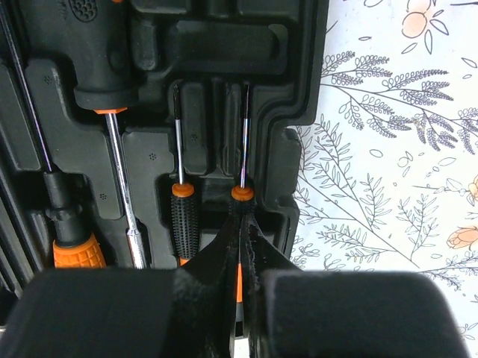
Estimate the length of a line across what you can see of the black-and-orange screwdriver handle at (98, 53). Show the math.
Actual span ≈ 2.1 cm
Endpoints: (72, 57), (127, 50)
Apparent span = √((127 - 72)² + (57 - 50)²) = 55 px
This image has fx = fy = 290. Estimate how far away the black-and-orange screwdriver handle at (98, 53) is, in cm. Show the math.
Distance = focal length · actual span / apparent span = 290 · 2.1 / 55 = 11.1 cm
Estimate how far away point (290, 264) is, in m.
0.084
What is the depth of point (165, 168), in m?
0.137
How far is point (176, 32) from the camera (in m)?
0.122
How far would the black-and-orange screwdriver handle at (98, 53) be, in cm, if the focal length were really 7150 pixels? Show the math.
Distance = focal length · actual span / apparent span = 7150 · 2.1 / 55 = 273.0 cm
